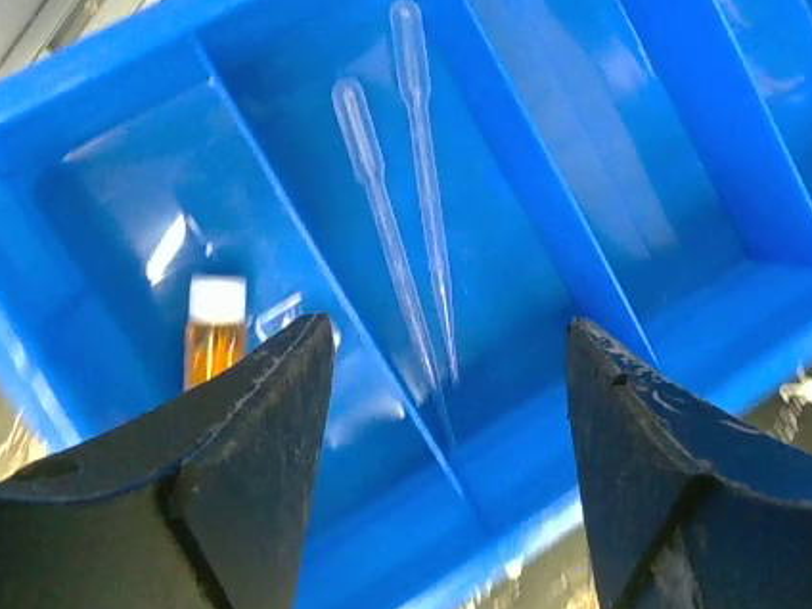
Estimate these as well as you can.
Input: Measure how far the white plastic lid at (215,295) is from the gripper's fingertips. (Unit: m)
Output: Around 0.148 m to the white plastic lid at (215,295).
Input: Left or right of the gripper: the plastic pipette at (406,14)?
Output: That's left.
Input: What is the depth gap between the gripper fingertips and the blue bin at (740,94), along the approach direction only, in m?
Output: Roughly 0.139 m.
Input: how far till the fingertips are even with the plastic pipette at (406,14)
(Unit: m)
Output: Something like 0.176 m.
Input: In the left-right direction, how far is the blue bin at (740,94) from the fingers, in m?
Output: It's 0.108 m to the right.
